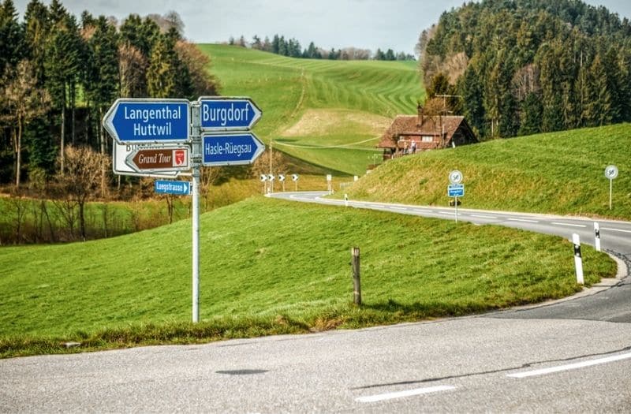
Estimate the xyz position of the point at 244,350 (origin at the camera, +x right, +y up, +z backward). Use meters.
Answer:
(-1.08, -2.18, -10.26)

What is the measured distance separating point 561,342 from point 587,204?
3777 centimetres

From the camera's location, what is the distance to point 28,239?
7031 cm

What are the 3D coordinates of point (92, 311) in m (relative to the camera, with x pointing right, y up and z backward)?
(-10.59, -4.95, -32.09)

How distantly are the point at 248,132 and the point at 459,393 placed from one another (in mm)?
8232

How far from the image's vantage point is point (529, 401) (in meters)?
7.18

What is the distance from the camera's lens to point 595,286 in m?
17.9

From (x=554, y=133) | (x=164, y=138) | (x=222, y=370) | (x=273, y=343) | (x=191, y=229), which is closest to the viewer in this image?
(x=222, y=370)

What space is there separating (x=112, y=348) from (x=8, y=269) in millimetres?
42108

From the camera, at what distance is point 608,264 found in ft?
70.0

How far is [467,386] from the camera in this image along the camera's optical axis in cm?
772

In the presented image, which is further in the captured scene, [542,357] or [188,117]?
[188,117]

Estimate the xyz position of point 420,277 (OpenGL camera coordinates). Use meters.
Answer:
(3.63, -2.42, -23.27)

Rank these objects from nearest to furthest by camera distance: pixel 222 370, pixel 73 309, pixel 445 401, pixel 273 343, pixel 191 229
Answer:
pixel 445 401, pixel 222 370, pixel 273 343, pixel 73 309, pixel 191 229

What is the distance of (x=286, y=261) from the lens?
34844 mm

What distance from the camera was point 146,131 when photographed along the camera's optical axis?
13156 mm

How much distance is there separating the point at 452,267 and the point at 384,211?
17.1m

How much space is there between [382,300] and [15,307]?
26.2m

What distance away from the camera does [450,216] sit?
44.2 meters

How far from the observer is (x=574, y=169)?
51.1m

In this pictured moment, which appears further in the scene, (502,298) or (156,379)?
(502,298)

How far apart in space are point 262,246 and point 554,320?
2825 centimetres

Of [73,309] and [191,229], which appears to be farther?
[191,229]
